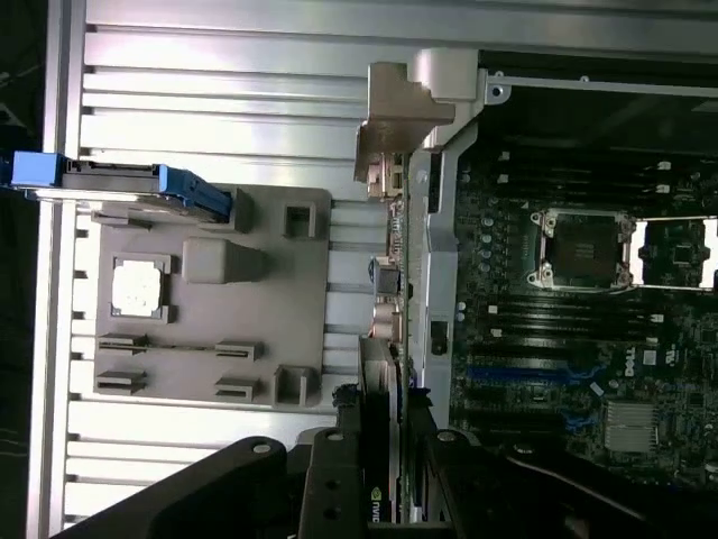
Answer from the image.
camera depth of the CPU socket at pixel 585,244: 16 inches.
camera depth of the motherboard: 16 inches.
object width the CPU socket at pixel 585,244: 3 inches.
